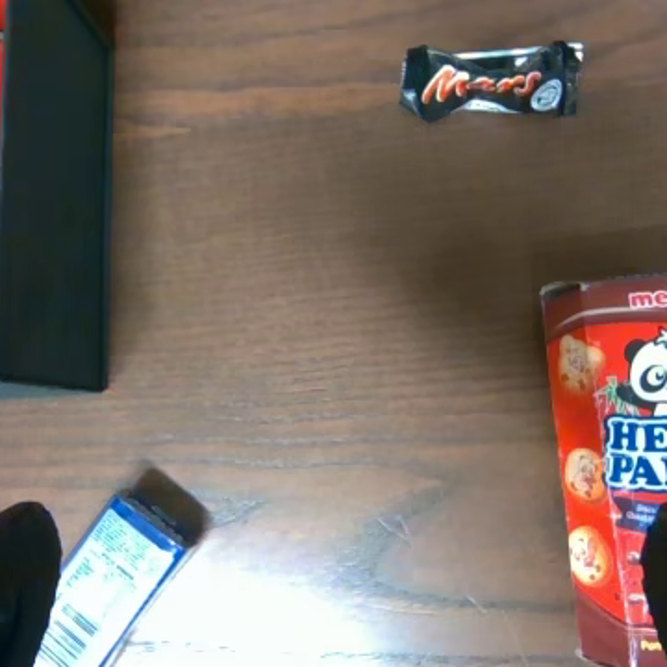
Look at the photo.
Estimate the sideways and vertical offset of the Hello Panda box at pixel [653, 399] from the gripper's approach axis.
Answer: Right: 112 millimeters, down: 43 millimeters.
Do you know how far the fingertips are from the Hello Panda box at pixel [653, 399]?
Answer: Approximately 169 millimeters.
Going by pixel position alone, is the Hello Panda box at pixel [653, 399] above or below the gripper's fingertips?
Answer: Above.
